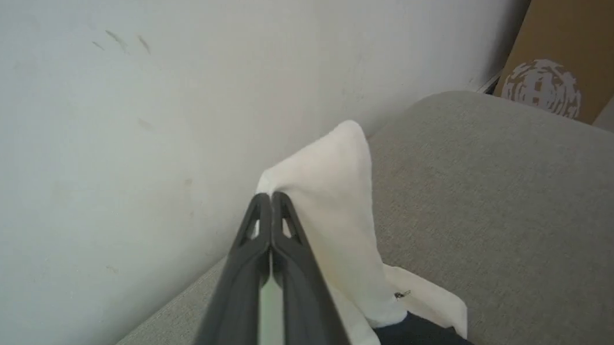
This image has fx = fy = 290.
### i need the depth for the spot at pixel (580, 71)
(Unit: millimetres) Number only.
721

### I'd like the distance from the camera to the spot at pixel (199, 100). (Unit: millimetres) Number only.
284

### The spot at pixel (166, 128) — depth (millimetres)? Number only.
273

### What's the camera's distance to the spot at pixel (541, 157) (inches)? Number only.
13.1

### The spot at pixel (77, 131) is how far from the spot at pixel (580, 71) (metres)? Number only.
1.016

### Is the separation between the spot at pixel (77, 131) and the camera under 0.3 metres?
Yes.

